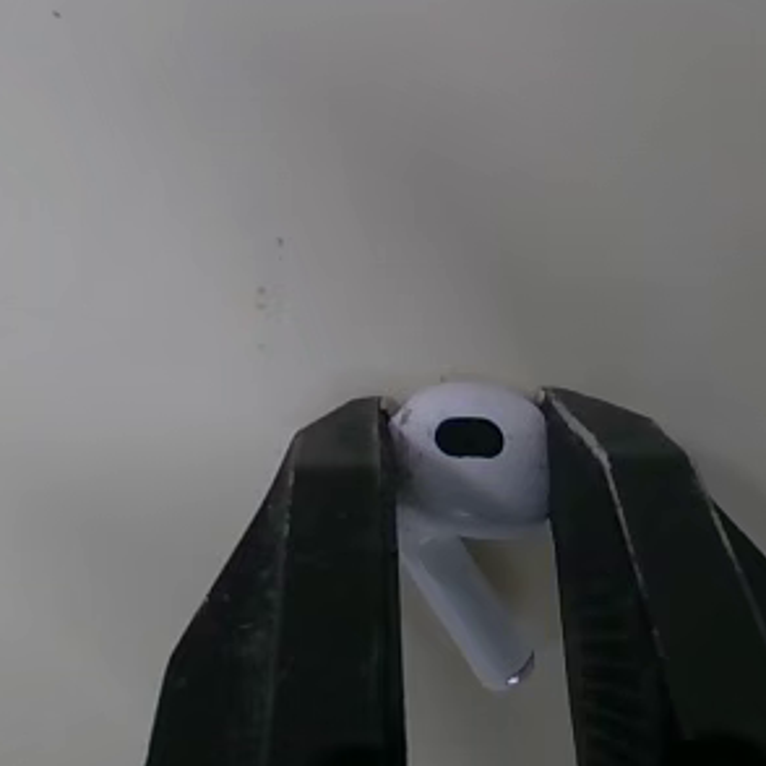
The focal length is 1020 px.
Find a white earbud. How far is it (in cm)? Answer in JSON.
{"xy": [467, 439], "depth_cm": 9.7}
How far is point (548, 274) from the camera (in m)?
0.106
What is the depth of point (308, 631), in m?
0.066
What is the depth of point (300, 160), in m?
0.107
